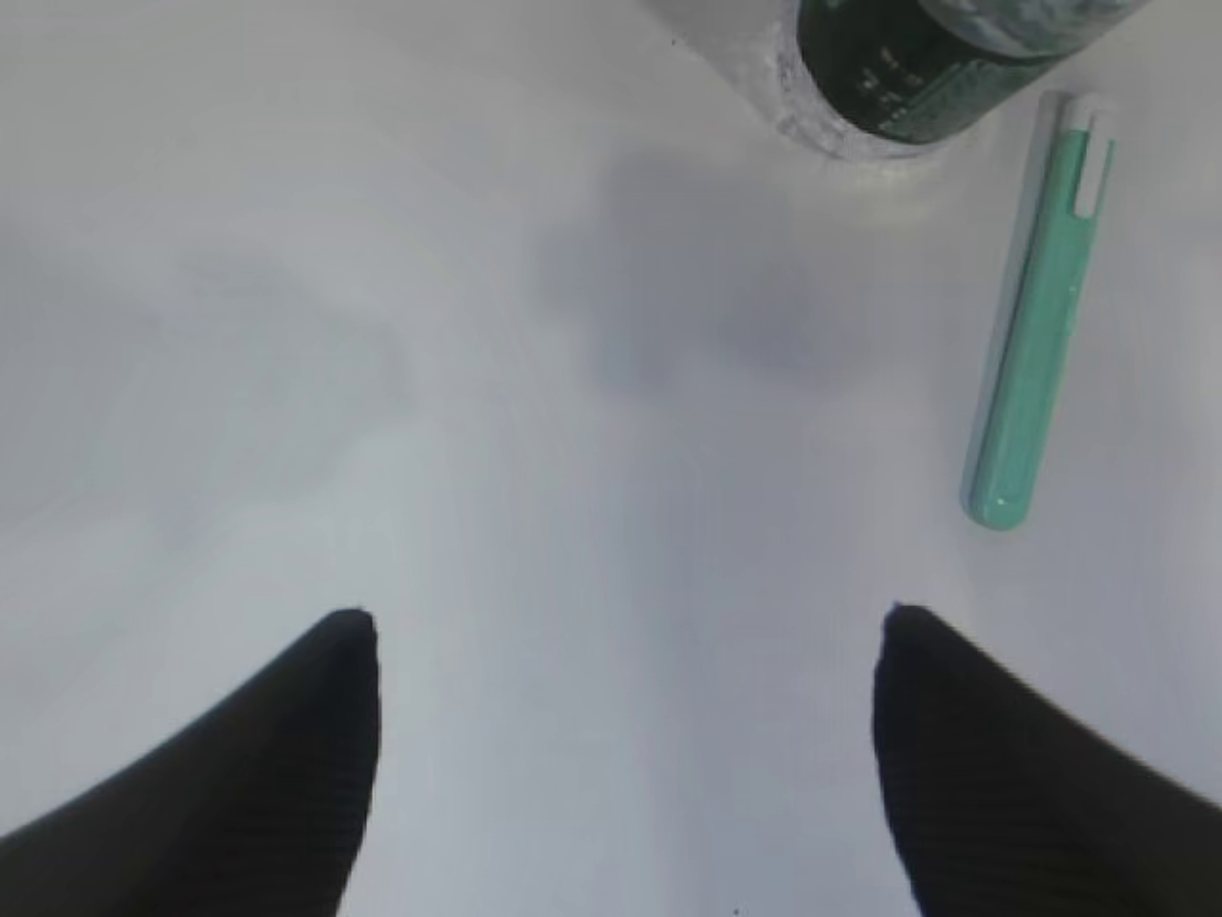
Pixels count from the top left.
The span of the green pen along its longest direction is 12.6 cm.
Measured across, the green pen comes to 1.6 cm.
